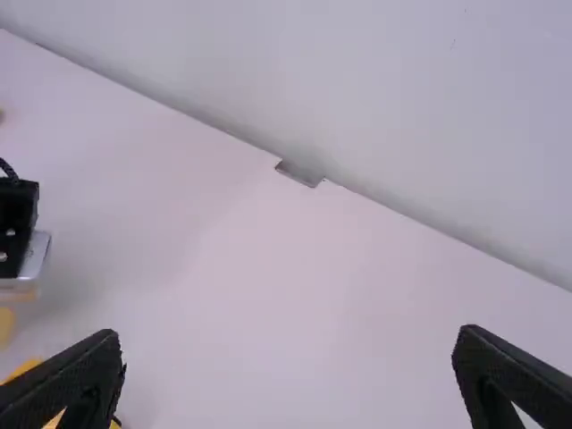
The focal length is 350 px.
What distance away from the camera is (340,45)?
1.313ft

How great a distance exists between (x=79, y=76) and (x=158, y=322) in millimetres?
488

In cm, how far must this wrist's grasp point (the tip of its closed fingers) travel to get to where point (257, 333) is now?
23.0

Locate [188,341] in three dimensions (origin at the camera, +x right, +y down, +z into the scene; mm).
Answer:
(-84, 105, 298)

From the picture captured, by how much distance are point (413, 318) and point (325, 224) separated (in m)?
0.144

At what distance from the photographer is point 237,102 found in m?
0.518

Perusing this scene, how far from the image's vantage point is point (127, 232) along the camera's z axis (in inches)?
14.52

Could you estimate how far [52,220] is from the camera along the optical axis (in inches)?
14.35

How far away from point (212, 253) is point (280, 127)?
0.745ft

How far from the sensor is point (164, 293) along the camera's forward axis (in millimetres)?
326

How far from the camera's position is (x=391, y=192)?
18.63 inches

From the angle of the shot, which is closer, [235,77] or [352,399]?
[352,399]

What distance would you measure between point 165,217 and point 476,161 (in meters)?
0.358

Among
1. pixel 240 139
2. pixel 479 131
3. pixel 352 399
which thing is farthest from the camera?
pixel 240 139

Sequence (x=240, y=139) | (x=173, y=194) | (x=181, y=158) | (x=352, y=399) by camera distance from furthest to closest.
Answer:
(x=240, y=139), (x=181, y=158), (x=173, y=194), (x=352, y=399)

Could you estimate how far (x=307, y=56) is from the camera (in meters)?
0.427

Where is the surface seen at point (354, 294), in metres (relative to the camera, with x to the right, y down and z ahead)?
(0.069, 0.078, 0.359)

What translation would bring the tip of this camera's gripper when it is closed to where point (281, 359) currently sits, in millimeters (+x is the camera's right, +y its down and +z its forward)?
(-6, 86, 205)

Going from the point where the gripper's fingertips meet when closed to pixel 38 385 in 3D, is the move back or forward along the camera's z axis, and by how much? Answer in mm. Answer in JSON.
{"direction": "back", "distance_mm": 30}

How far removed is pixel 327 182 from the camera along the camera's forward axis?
0.485 m

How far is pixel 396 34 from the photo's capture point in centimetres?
36.6

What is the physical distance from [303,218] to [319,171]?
0.371 feet

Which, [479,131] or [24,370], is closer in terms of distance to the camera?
[24,370]

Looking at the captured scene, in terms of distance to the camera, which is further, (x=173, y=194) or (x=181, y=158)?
(x=181, y=158)

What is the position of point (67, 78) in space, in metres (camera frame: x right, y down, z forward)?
(-0.362, -0.231, 0.571)

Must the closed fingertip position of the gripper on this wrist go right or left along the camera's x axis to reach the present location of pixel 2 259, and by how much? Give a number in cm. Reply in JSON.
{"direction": "left", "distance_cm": 16.7}

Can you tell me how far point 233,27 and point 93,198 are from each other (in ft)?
0.912
